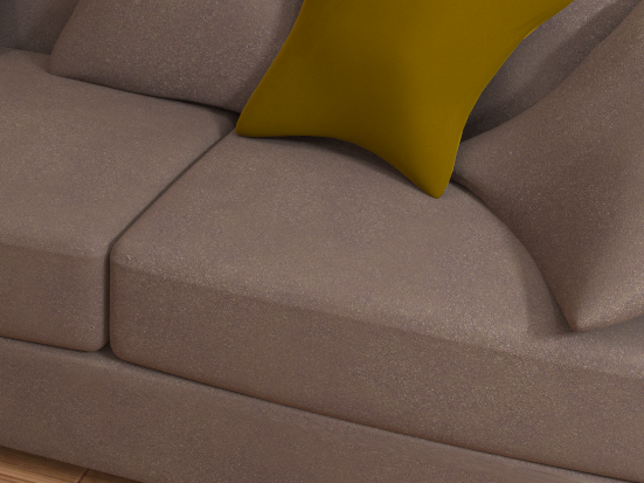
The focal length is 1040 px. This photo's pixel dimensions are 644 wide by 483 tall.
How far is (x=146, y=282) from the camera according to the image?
178cm

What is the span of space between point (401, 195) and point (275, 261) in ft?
1.15

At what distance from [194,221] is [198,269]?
0.14 metres

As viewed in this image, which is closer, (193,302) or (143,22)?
(193,302)

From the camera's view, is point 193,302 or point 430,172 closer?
point 193,302

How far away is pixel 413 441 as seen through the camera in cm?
178

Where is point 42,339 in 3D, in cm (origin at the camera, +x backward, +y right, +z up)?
(-189, -51, -18)

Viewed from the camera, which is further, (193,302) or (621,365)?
(193,302)

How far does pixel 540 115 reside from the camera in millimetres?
1959

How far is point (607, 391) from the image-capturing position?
1.65m

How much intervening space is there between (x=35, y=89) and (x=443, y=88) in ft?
3.22

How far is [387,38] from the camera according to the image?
2.00 meters

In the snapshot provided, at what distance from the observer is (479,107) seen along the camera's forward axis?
2210mm

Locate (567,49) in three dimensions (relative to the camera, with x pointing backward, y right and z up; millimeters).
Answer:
(-2125, 502, 393)

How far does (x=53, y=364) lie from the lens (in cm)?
191

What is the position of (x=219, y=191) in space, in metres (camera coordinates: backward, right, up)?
(-1.98, -0.20, 0.10)

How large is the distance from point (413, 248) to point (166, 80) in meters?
0.87

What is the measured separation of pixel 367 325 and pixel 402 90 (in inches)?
20.5

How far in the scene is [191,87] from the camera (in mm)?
2386

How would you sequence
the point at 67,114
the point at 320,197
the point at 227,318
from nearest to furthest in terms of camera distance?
the point at 227,318, the point at 320,197, the point at 67,114

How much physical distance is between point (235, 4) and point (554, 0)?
72 centimetres

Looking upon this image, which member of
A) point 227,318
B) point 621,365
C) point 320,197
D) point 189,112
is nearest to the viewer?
point 621,365

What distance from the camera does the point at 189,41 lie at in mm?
2341
